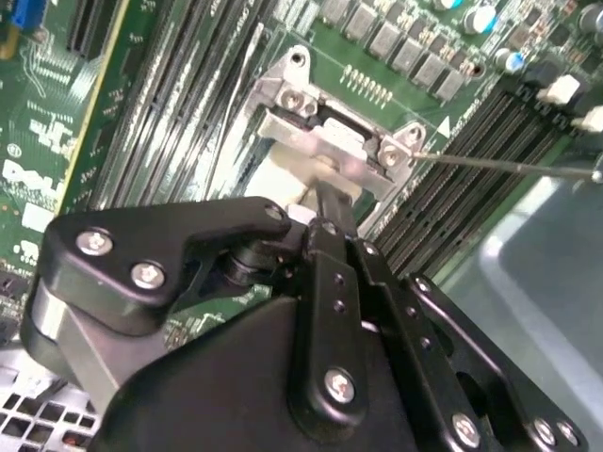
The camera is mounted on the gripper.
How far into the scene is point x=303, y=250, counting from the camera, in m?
0.110
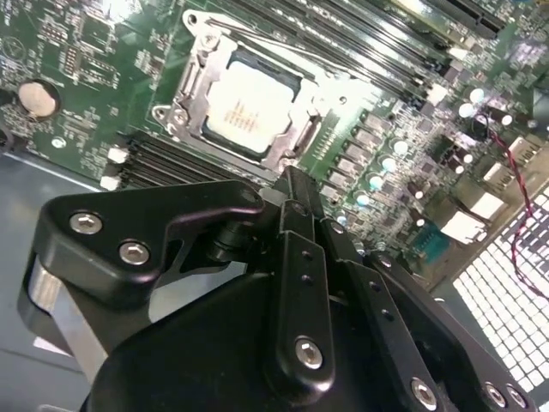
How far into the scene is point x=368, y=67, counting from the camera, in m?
0.191
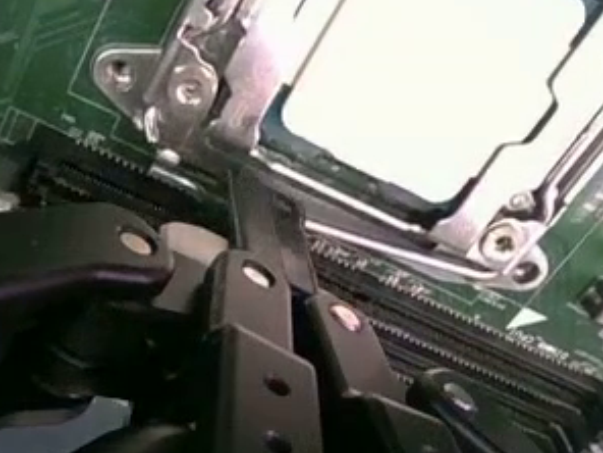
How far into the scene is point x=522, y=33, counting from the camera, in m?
0.146
